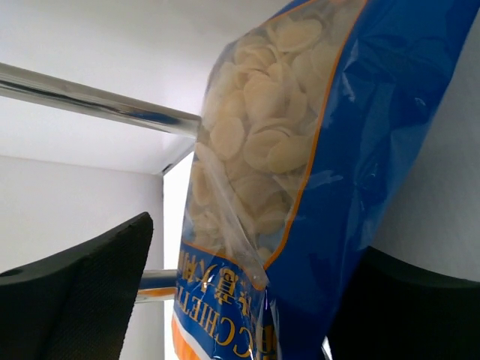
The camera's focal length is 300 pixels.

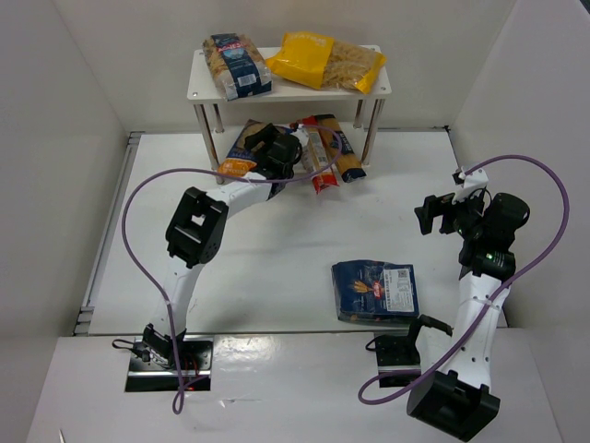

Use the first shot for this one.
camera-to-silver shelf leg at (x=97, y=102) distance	25.7 cm.
